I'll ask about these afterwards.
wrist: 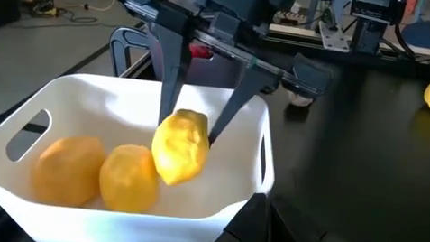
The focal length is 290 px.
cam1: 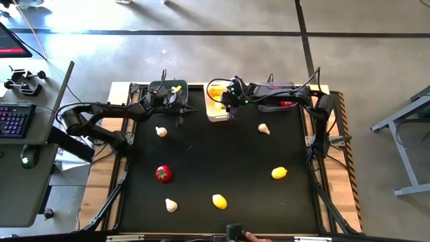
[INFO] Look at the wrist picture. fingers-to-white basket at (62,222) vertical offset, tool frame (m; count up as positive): -0.054
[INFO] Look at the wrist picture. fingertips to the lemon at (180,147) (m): 0.129
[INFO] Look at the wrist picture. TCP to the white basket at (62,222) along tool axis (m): 0.074
